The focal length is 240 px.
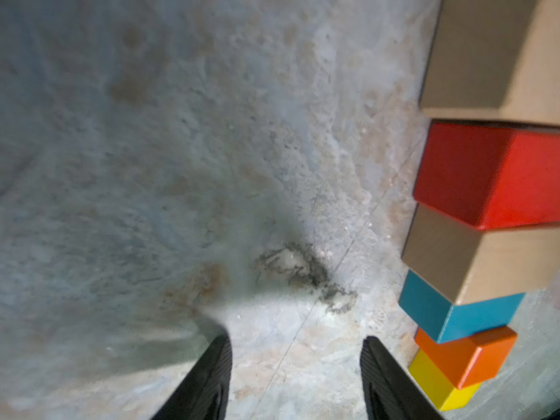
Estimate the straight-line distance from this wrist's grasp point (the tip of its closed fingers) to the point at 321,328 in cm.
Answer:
2.0

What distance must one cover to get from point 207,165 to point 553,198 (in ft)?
0.39

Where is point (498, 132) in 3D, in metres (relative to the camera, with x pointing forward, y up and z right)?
(0.066, 0.021, 0.065)

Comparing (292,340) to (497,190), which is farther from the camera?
(292,340)

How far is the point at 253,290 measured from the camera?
0.09 m

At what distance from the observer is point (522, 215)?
0.07m

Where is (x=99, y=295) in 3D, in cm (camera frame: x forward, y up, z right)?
(7.6, -2.5, -5.6)

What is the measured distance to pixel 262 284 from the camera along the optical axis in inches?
3.59

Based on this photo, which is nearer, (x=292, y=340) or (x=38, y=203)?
(x=38, y=203)

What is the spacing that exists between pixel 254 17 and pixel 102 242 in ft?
0.23

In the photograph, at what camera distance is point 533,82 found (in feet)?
0.19

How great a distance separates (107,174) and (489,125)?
113mm

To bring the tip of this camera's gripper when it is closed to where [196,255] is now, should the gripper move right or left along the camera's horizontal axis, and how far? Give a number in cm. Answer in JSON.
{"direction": "left", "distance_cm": 3.4}

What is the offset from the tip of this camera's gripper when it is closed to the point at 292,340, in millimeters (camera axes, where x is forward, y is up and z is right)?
(12, -4, 0)

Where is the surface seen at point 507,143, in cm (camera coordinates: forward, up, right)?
(6.4, 1.8, 6.6)

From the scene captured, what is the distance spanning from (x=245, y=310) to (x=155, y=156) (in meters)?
0.06

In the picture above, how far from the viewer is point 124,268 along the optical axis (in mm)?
75

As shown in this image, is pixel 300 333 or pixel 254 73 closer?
pixel 254 73

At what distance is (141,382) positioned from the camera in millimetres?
92

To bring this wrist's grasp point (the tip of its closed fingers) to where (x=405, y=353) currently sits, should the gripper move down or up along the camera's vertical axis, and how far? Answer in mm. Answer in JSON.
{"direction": "down", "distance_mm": 30}

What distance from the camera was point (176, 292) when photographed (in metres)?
0.08

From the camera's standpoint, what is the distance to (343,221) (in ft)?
0.30

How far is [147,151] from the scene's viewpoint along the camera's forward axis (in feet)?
0.22

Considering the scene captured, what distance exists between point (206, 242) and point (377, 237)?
6.9 cm

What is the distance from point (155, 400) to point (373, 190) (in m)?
0.12
